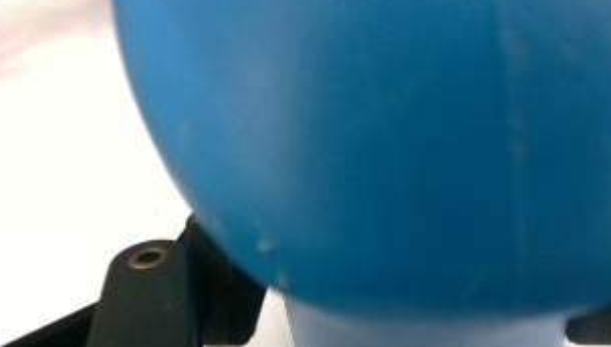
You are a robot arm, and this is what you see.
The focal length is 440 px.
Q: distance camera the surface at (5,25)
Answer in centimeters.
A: The camera is 44.5cm from the surface at (5,25).
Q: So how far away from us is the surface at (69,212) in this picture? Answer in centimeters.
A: 24.3cm.
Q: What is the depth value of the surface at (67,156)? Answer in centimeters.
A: It's 27.8cm away.
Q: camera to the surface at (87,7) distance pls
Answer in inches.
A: About 17.5in from the camera.
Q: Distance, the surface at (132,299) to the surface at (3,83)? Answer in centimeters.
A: They're about 36.8cm apart.
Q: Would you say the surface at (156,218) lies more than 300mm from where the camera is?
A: No.
